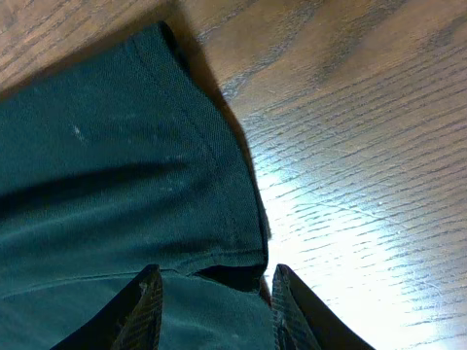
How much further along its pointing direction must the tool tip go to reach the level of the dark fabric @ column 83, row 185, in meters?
~0.097 m
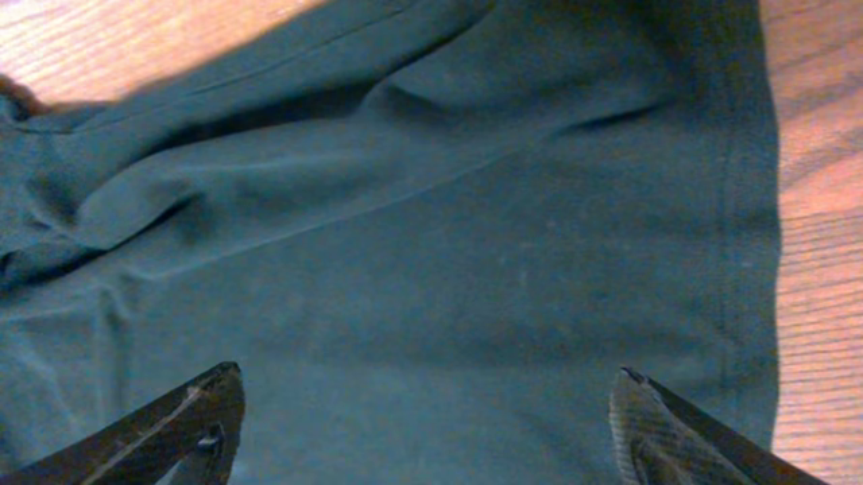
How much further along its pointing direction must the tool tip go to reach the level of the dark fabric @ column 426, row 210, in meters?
~0.129 m
